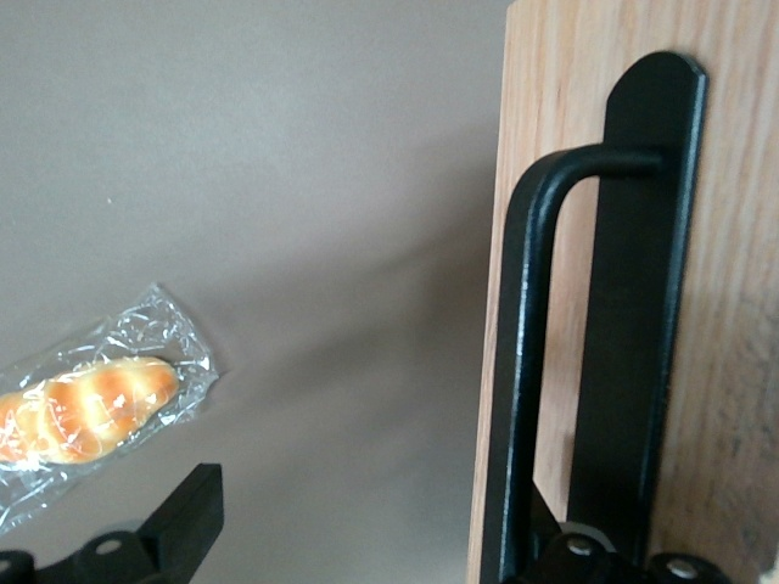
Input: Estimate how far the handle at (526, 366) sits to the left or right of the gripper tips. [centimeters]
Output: Right by 3.9 centimeters.
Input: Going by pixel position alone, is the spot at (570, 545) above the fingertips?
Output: No.
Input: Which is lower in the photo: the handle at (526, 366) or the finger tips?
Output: The finger tips.
